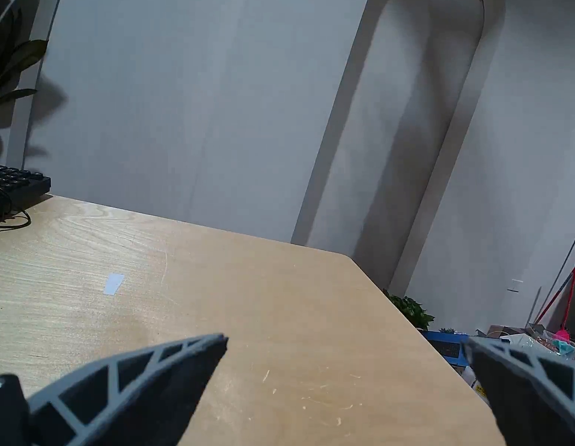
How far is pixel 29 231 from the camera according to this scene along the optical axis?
0.422m

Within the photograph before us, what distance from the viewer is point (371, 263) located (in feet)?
7.308

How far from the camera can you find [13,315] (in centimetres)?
28.0

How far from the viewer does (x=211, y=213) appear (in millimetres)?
1728

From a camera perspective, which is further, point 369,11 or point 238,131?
point 369,11

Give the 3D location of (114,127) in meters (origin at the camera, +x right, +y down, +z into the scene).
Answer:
(-0.800, -0.440, 1.703)

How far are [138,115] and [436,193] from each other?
1620 mm

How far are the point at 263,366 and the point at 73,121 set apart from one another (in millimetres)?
1753

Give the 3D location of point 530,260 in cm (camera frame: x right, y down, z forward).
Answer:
(188.8, 28.4, 253.5)

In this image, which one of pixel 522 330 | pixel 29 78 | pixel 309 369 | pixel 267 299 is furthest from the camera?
pixel 522 330

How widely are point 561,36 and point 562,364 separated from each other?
2632 mm

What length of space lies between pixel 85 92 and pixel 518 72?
88.50 inches

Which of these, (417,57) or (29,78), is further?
(417,57)

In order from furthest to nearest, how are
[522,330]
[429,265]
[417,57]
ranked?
[522,330] > [429,265] > [417,57]

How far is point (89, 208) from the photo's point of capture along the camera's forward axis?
542mm

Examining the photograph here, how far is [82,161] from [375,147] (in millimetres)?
1480

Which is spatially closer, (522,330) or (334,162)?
(334,162)

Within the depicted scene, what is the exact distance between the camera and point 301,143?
171.3cm

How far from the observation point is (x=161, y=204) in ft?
6.081

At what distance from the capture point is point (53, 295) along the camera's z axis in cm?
32.3

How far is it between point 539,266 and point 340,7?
96.41 inches

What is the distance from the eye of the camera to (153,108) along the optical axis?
1.715 m

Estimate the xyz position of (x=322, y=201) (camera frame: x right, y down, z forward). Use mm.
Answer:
(184, -124, 2024)
